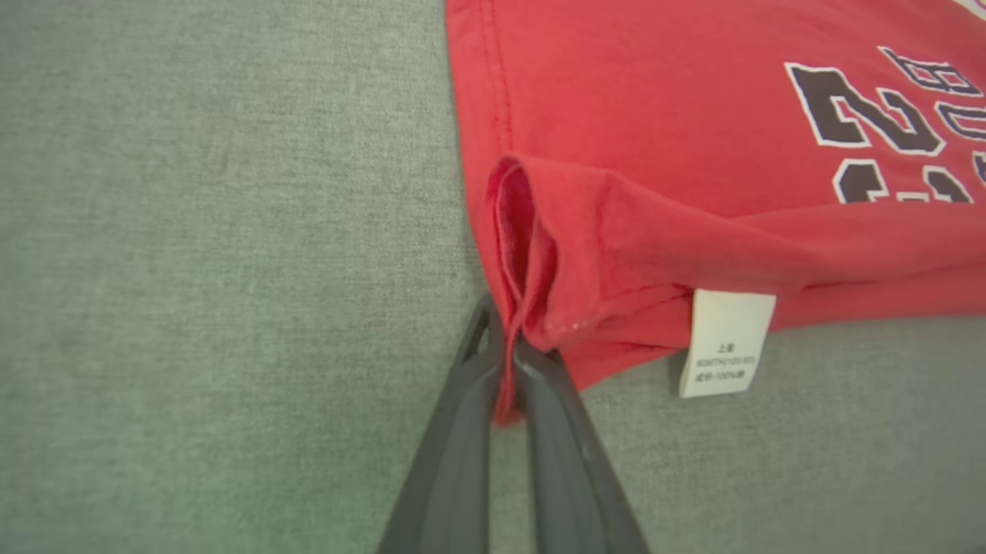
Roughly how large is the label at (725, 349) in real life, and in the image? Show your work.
Physical size ≈ 3.0 cm
Opposite edges: (719, 394), (735, 293)
Size in the image = sqrt((735 - 719)^2 + (394 - 293)^2) = 102 px
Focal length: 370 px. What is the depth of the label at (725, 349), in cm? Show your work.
Depth = focal length * physical size / size in the image = 370 * 3.0 / 102 = 10.9 cm
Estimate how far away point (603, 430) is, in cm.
10.2
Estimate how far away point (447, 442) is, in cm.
6.3
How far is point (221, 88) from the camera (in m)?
0.106
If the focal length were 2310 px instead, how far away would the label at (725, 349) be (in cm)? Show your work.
Depth = focal length * physical size / size in the image = 2310 * 3.0 / 102 = 67.9 cm
